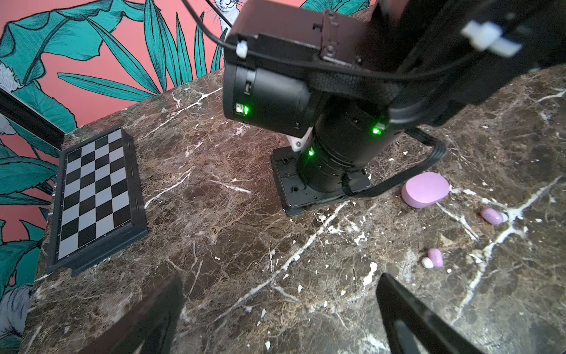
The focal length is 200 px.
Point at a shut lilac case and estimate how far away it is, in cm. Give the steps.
Pixel: (425, 189)
Opposite edges: (403, 199), (446, 180)
Span in pixels = √((446 − 403)² + (199 − 180)²) = 47 px
True span ≈ 6.4 cm
Depth = focal length × true span ÷ span in pixels = 200 × 6.4 ÷ 47 = 27.2 cm
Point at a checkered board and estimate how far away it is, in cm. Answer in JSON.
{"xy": [95, 196], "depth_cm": 34.3}
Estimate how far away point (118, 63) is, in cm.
48.3
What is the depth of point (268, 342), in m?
0.24
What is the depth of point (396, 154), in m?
0.35
